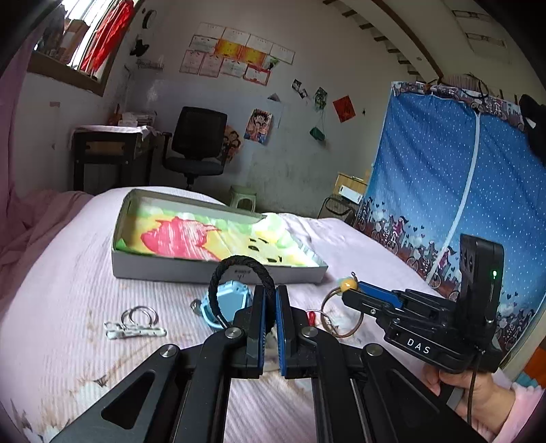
Operator: What distance is the clip located at (137,322) from the camera at?
Robot: 15.4cm
Operator: What's the depth of the black office chair located at (198,147) in this frame?
Robot: 170.5cm
Operator: From the camera's point of view, is the spot at (411,187) more than 61cm away?
Robot: Yep
Operator: Is the spot at (181,148) more in the foreground than the dark desk located at (106,153)?
Robot: Nope
Operator: Which object has the greater depth, the spot at (262,174) or the shallow grey box located at (205,269)?
Robot: The spot at (262,174)
Operator: From where this photo was taken, how far away is the spot at (398,170)?
Robot: 118.9cm
Operator: What's the distance from my viewpoint to the spot at (196,257)?
Robot: 30.4cm
